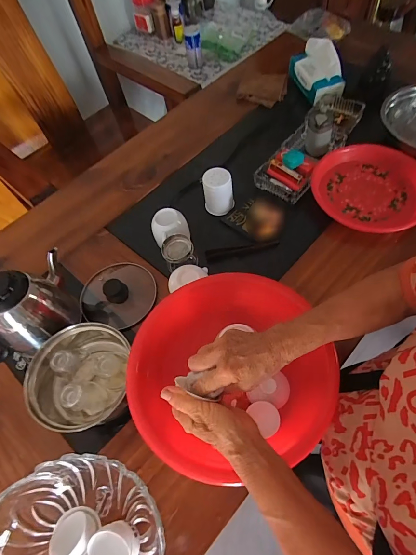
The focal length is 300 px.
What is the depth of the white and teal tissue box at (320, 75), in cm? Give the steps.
Opposite edges: (313, 37), (313, 105)
Physical size: about 19.2 cm
Size in the image = 105 - 37 = 68 px
Distance = focal length * physical size / size in the image = 300 * 19.2 / 68 = 84.7 cm
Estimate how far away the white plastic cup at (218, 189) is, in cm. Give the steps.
Opposite edges: (215, 167), (221, 216)
Physical size: about 11.3 cm
Size in the image = sqrt((221 - 215)^2 + (216 - 167)^2) = 49 px
Distance = focal length * physical size / size in the image = 300 * 11.3 / 49 = 69.2 cm
